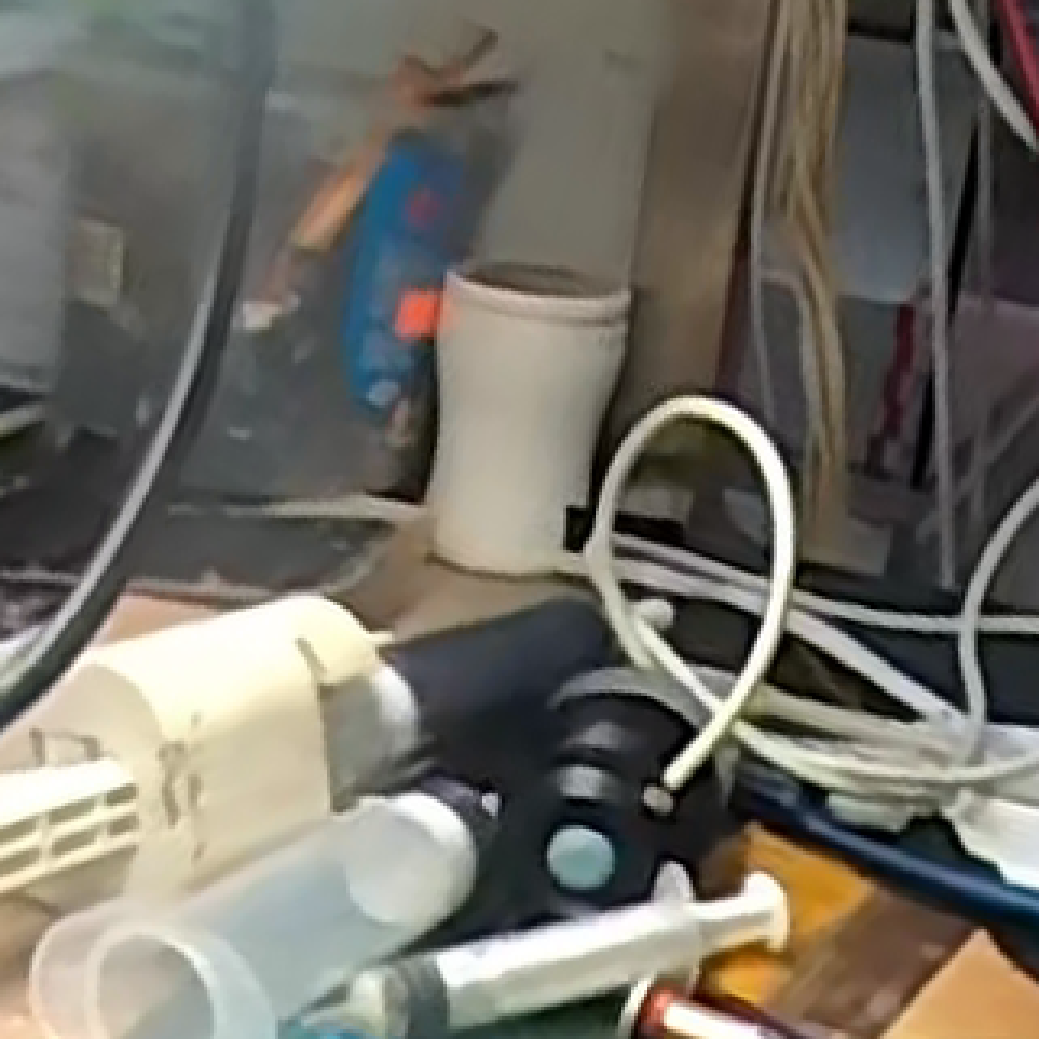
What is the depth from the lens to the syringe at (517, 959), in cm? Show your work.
Edges: (299, 1025), (787, 895)
Actual span parallel to the image plane ≈ 9.1 cm
Span in pixels = √((787 - 299)² + (1025 - 895)²) = 505 px
Focal length ≈ 2300 px
Depth = focal length · actual span / span in pixels = 2300 · 9.1 / 505 = 41.4 cm
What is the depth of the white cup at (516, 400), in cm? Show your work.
Edges: (540, 264), (495, 576)
Actual span parallel to the image plane ≈ 9.2 cm
Span in pixels = √((540 - 495)² + (576 - 264)²) = 315 px
Depth = focal length · actual span / span in pixels = 2300 · 9.2 / 315 = 67.2 cm
